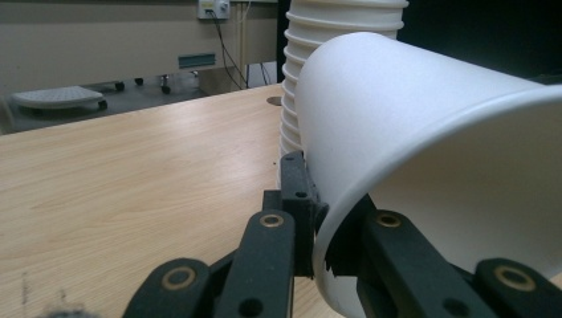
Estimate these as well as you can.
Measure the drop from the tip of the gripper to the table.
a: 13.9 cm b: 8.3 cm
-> a
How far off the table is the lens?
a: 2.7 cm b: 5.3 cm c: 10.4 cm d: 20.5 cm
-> d
